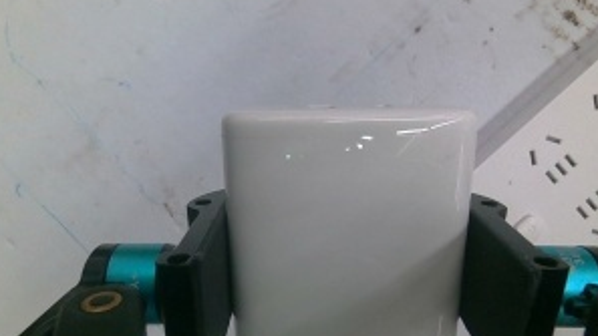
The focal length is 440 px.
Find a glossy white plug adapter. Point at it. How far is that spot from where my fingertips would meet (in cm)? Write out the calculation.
Where the fingertips would meet: pixel (339, 248), depth ≈ 11.4 cm
Glossy white plug adapter: pixel (347, 180), depth ≈ 8.9 cm
Forward = object depth − fingertip depth = 8.9 − 11.4 = -2.5 cm
Right of the fingertips ≈ 0.0 cm
Down from the fingertips ≈ -1.5 cm
Distance = √(forward² + right² + down²) = √((-2.5)² + 0.0² + (-1.5)²) = 2.9 cm
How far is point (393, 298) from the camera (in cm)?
9.6
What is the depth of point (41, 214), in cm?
26.8
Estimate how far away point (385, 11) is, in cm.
25.0
